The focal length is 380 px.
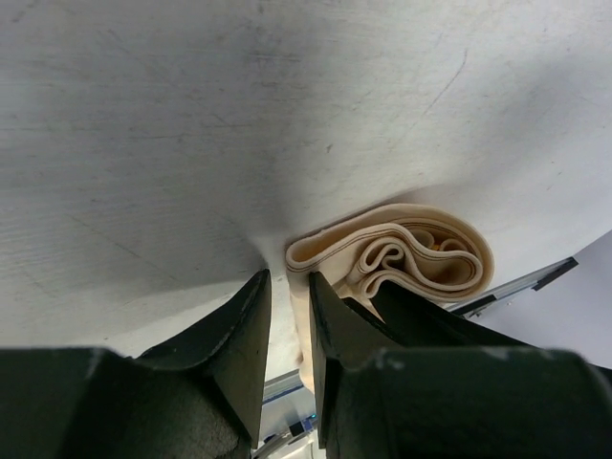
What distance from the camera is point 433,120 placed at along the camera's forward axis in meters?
0.12

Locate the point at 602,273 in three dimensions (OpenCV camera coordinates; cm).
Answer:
(49.8, 6.7, 61.9)

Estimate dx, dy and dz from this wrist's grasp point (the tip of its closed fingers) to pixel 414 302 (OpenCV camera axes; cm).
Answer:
(5.0, 1.1, 0.4)

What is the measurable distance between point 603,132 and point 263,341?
0.666 ft

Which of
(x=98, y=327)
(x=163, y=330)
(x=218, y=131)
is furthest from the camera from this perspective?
(x=163, y=330)

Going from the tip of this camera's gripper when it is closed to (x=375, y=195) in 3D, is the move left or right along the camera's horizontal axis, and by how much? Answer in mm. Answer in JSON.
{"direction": "right", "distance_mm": 31}

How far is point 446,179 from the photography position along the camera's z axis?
15.5 cm

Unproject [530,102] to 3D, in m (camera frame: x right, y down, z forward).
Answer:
(0.081, -0.047, 0.134)

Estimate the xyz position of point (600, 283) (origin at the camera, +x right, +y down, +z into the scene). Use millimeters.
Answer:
(498, 83, 625)

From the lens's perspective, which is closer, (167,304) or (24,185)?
(24,185)

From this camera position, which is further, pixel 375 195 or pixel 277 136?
pixel 375 195

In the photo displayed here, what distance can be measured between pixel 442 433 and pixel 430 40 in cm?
8.8

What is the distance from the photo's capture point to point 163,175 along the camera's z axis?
8.7cm

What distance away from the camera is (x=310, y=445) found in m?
1.02

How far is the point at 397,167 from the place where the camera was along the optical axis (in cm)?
13.0

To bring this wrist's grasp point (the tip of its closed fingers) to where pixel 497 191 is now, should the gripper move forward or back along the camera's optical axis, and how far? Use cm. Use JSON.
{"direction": "forward", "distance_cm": 4.5}

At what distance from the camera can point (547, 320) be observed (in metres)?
0.70

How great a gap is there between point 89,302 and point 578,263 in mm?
763

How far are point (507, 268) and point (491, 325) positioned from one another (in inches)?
18.03

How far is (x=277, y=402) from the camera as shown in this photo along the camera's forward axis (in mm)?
463

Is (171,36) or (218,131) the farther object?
(218,131)

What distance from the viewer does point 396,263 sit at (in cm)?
15.6

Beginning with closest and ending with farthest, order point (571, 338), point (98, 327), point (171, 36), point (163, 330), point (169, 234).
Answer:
point (171, 36), point (169, 234), point (98, 327), point (163, 330), point (571, 338)

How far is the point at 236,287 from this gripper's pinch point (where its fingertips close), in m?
0.02

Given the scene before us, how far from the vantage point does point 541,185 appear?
0.717 feet

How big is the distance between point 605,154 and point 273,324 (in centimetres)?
22.4

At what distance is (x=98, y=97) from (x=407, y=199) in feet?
0.39
